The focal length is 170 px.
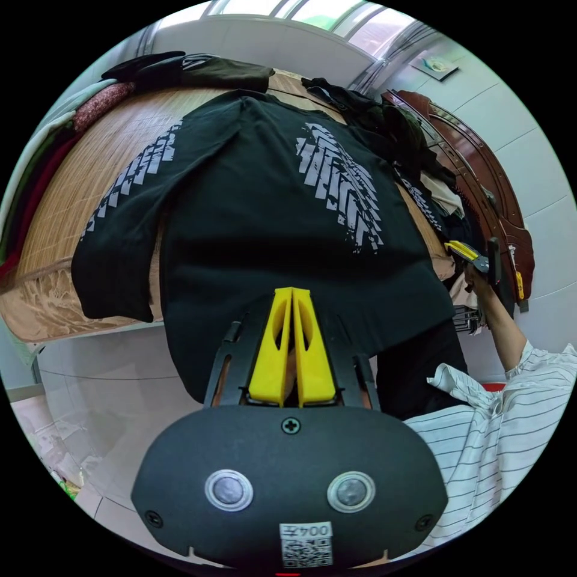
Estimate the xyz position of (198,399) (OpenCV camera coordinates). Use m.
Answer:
(-0.094, 0.107, 0.137)

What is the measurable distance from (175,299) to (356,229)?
27.6 centimetres

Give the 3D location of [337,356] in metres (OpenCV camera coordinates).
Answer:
(0.021, 0.030, 0.075)

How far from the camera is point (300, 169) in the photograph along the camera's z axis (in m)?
0.26

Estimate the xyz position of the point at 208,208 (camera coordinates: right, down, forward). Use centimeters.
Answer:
(-9.9, -10.1, 17.5)

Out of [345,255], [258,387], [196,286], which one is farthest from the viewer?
[345,255]

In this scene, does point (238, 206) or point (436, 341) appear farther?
point (436, 341)

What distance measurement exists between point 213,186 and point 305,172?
16.5cm

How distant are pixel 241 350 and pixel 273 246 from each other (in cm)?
15.3

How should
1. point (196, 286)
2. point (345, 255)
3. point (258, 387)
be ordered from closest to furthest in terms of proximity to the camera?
1. point (258, 387)
2. point (196, 286)
3. point (345, 255)

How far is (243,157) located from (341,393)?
12.30 inches

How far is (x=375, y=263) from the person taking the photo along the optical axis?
281mm

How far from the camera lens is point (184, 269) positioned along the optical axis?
0.16m

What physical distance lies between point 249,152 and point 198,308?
257 millimetres

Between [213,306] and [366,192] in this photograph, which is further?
[366,192]

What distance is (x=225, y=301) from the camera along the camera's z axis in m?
0.17

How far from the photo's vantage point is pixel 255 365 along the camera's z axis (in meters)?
0.07

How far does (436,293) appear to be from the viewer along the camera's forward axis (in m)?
0.30

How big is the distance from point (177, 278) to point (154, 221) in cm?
7.1

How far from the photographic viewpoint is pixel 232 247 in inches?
7.21

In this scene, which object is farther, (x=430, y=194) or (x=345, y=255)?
(x=430, y=194)

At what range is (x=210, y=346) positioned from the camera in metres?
0.16

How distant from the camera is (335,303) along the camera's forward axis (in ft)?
0.77
